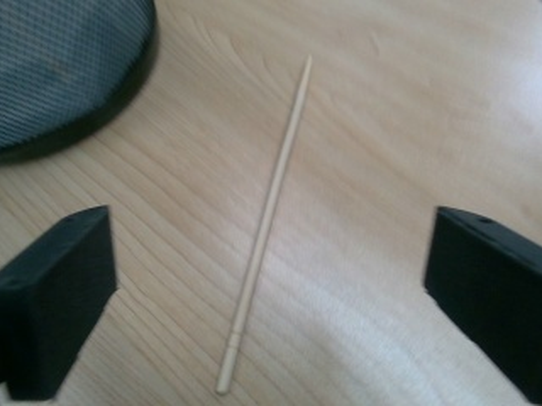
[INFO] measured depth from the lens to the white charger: not in the image
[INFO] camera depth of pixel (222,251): 18.3 cm
